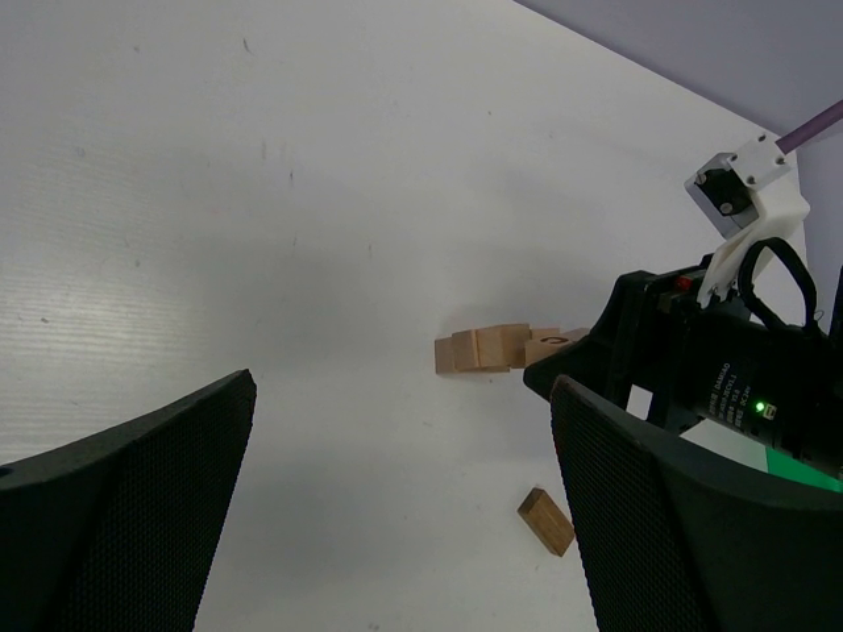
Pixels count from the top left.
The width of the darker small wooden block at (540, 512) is 3.1 centimetres.
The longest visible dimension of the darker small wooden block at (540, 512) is 6.2 centimetres.
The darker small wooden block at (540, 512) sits 46.9 centimetres from the camera.
